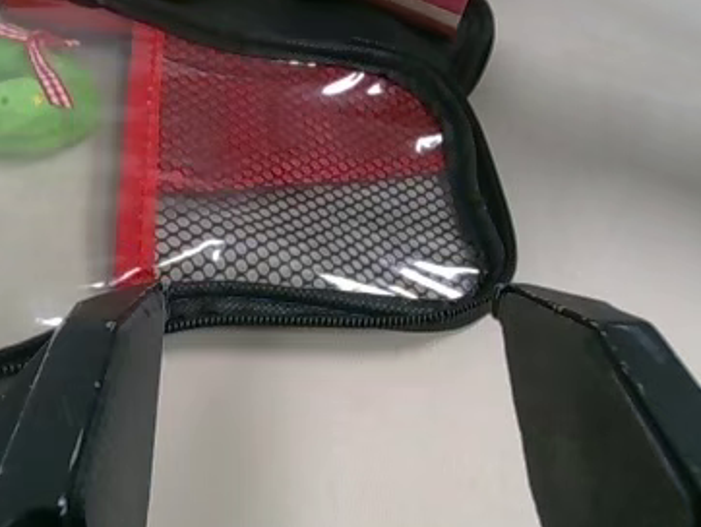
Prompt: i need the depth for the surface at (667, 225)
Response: 27.6 cm from the camera.

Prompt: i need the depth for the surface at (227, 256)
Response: 21.8 cm from the camera.

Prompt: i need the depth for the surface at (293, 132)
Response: 25.9 cm from the camera.

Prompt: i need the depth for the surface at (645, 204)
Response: 28.2 cm from the camera.

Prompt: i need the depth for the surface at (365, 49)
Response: 27.7 cm from the camera.

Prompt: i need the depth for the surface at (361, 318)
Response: 21.1 cm from the camera.

